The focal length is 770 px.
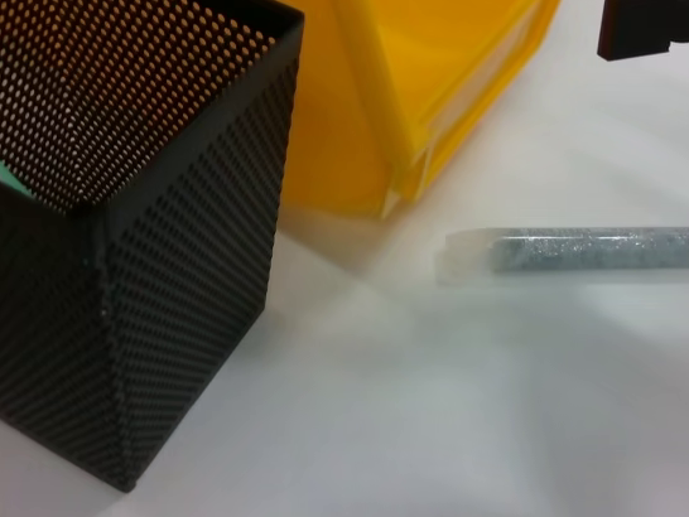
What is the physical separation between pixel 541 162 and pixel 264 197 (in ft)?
0.508

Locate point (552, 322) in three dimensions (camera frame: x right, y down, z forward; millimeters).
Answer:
(69, 21, 258)

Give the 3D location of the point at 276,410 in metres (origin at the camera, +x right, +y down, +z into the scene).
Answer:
(-0.020, 0.044, 0.224)

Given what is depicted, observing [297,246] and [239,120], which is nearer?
[239,120]

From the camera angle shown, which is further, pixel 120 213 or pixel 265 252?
pixel 265 252

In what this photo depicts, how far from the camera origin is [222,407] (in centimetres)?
22.2

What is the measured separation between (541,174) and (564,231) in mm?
40

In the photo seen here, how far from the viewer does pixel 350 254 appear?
264 millimetres

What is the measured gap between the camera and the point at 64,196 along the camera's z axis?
0.774 feet

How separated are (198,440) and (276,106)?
9.9 centimetres

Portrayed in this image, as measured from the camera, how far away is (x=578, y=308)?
0.263 meters

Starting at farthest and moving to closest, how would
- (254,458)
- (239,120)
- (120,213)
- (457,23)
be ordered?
(457,23) → (254,458) → (239,120) → (120,213)

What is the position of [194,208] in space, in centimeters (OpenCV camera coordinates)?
(-3.0, -1.0, 15.2)

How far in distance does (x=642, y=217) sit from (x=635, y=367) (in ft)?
0.230

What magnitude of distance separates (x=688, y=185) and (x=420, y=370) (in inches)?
5.81

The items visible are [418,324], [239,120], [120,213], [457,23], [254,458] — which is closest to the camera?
[120,213]

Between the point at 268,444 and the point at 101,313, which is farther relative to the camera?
the point at 268,444

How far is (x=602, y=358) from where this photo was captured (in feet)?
0.826

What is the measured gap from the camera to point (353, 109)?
0.210m

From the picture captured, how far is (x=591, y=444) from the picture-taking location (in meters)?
0.232

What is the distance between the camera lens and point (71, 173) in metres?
0.232

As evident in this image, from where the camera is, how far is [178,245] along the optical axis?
0.502 feet

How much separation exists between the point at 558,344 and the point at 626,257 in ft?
0.144
